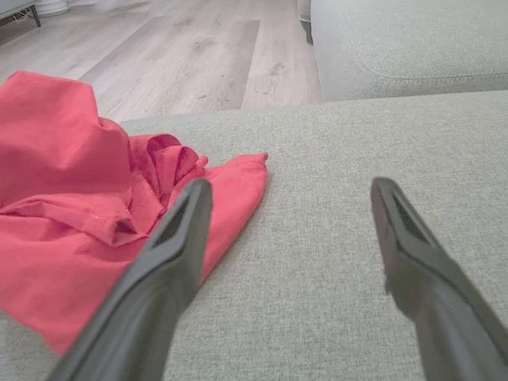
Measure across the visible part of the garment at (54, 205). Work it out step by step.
True size ≈ 12.8 cm
Edges: (12, 316), (95, 103)
Size in pixels = √((95 - 12)² + (316 - 103)²) = 229 px
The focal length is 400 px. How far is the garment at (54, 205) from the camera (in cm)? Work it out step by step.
Distance from the camera = focal length · true size / size in pixels = 400 · 12.8 / 229 = 22.4 cm
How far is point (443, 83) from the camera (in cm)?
58.7
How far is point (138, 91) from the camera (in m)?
1.51
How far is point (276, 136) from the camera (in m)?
0.38
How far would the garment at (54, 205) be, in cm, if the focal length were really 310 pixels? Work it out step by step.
Distance from the camera = focal length · true size / size in pixels = 310 · 12.8 / 229 = 17.3 cm
